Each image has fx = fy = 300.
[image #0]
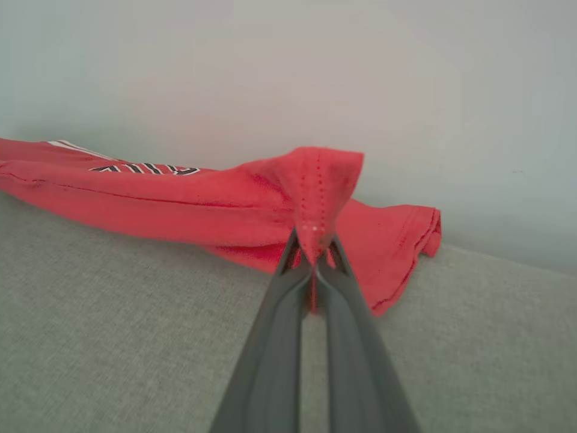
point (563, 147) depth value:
9.5 in
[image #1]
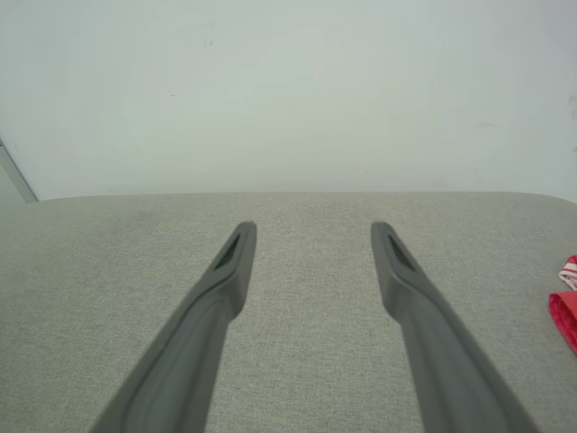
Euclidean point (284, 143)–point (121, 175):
18.2 in
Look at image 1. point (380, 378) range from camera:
9.1 in
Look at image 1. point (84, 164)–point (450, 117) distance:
35.8 in
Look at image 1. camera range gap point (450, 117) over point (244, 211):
3.2 in
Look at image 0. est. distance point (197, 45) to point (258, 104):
3.1 in
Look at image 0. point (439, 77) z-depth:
9.5 in
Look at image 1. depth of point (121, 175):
31.9 in
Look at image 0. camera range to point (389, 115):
11.0 in
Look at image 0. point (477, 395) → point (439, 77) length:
9.3 in
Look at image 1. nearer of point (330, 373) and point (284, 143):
Point (330, 373)
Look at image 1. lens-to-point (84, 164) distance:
32.2 in
